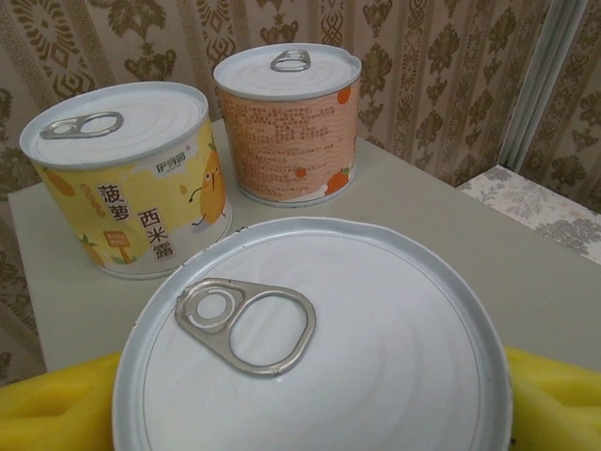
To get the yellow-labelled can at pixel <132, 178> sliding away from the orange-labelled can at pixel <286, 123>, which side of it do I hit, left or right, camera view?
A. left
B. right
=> B. right
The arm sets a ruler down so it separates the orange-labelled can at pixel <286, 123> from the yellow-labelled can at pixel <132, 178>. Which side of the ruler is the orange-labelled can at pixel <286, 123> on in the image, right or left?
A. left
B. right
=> B. right
